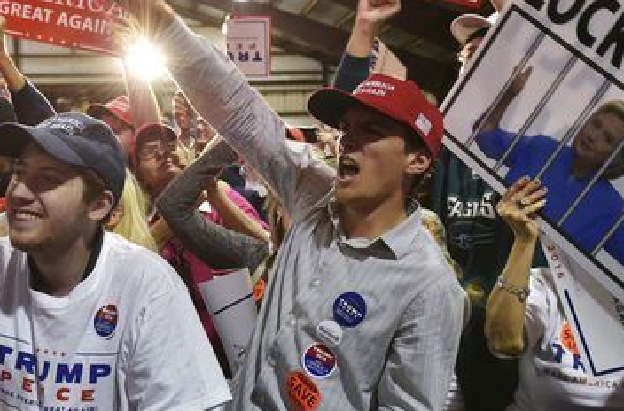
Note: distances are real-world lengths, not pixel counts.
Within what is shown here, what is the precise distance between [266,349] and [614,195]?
0.96 metres

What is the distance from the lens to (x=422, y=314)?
2.15 m

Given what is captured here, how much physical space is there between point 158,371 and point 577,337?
1.07m

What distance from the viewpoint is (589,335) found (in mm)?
2262

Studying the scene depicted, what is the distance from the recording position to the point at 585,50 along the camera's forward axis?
7.19ft

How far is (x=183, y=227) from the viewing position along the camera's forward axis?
3.48 metres

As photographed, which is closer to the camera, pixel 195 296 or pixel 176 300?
pixel 176 300

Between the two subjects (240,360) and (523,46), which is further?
(240,360)

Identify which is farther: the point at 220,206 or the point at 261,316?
the point at 220,206

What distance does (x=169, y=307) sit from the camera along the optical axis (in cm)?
204

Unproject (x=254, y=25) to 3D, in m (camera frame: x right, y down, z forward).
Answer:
(-0.57, -1.79, 8.66)

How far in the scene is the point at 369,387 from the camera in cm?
218

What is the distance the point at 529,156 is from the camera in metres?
2.29

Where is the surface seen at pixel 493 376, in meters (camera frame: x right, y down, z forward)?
(0.59, 0.56, 2.88)

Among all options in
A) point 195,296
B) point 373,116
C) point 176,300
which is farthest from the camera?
point 195,296

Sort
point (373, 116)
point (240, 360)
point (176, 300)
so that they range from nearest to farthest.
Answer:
point (176, 300) < point (373, 116) < point (240, 360)

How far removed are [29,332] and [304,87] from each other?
24795mm

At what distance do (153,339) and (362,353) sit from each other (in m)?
0.52

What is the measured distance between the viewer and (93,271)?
207cm

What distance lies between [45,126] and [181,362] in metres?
0.67

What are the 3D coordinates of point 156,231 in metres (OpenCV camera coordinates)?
(-0.68, 0.11, 3.85)

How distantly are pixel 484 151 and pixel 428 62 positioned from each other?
1802 cm

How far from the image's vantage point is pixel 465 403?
114 inches
